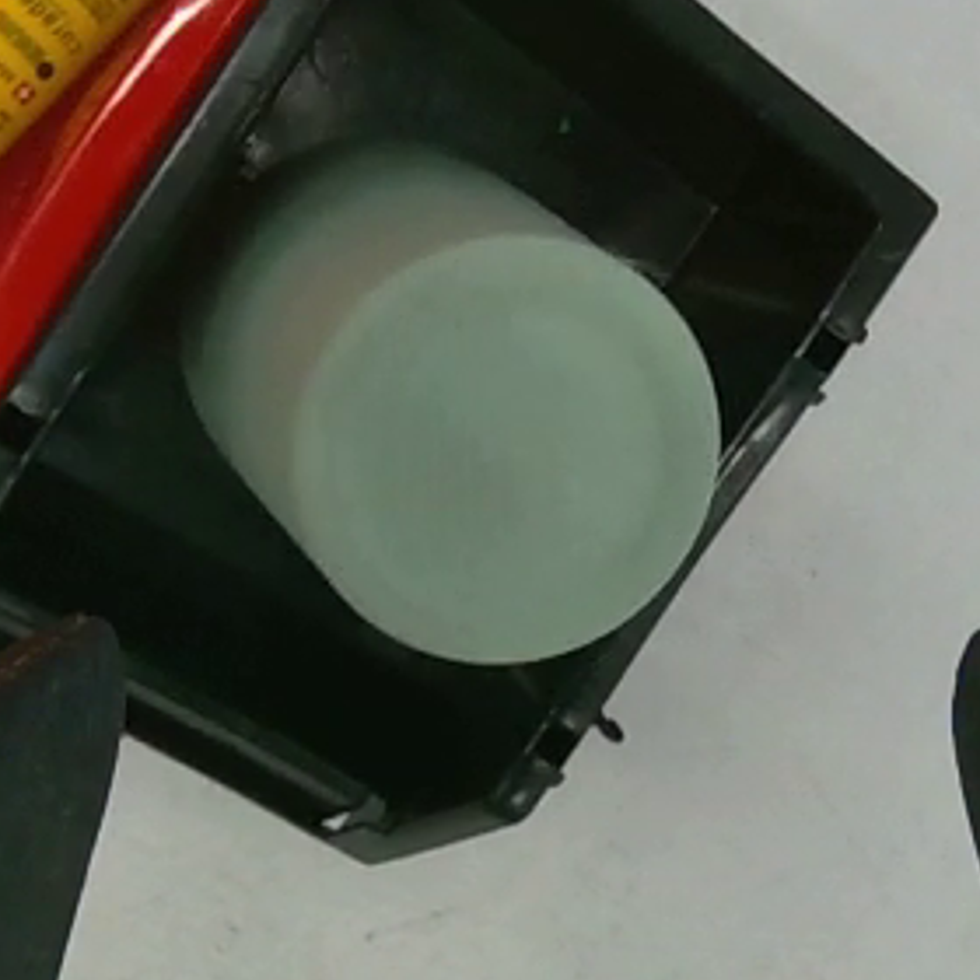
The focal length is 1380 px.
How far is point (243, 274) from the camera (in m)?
0.238
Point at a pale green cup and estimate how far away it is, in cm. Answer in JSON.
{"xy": [463, 400], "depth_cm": 18.4}
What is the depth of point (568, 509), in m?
0.191
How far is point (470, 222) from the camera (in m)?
0.193
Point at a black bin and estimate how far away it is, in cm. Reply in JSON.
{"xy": [796, 169], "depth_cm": 25.5}
